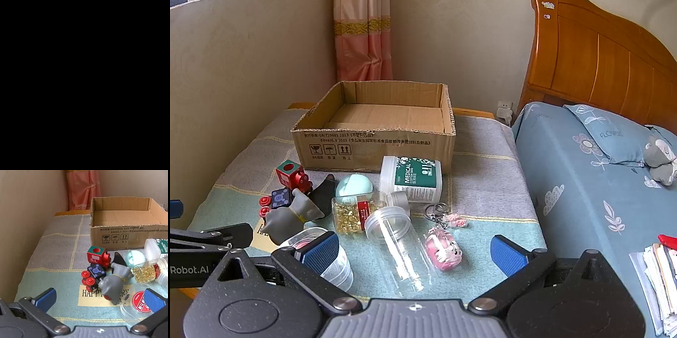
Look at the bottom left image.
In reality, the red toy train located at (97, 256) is 39 millimetres wide.
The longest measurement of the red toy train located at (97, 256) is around 57 millimetres.
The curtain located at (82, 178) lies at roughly 792 millimetres from the camera.
